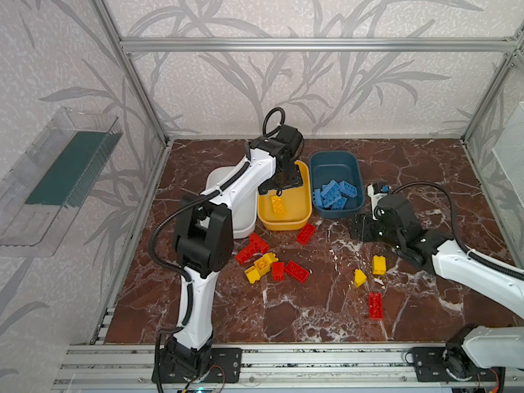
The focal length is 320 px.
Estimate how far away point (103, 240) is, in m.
0.916
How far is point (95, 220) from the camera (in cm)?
88.8
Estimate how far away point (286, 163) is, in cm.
74.3
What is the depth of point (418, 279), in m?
0.885
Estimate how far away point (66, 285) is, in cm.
77.6
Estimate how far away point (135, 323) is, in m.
0.819
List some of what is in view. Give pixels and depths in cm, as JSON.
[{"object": "red lego brick", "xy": [257, 245], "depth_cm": 91.9}, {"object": "red lego brick near yellow container", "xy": [309, 230], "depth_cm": 96.1}, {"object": "small red lego brick", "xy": [278, 270], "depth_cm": 87.6}, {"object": "red long lego brick", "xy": [293, 268], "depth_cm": 88.9}, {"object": "blue lego brick near container", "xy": [344, 187], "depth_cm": 101.6}, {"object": "red lego brick long", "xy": [244, 255], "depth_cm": 90.3}]
